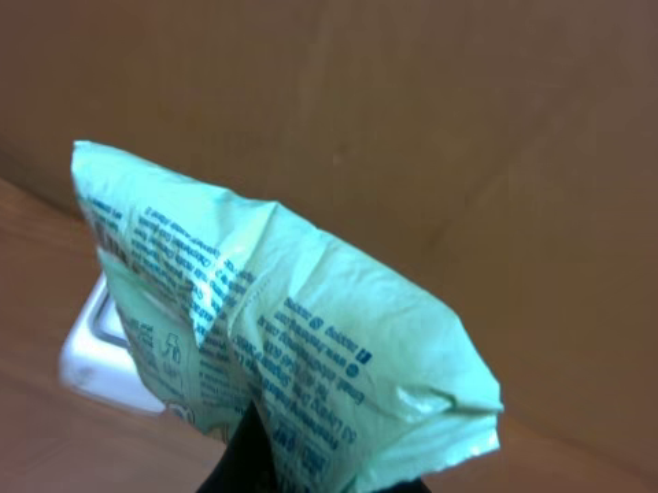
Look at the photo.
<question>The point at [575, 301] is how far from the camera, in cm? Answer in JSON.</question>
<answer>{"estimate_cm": 35.8}</answer>
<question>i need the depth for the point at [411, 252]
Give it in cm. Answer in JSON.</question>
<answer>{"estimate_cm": 37.2}</answer>
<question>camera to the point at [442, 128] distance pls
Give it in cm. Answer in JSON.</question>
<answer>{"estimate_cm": 28.1}</answer>
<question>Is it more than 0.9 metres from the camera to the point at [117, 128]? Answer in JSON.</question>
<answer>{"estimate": false}</answer>
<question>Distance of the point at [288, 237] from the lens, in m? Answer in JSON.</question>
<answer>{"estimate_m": 0.083}</answer>
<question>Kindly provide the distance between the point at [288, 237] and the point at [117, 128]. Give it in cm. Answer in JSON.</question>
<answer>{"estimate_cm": 35.5}</answer>
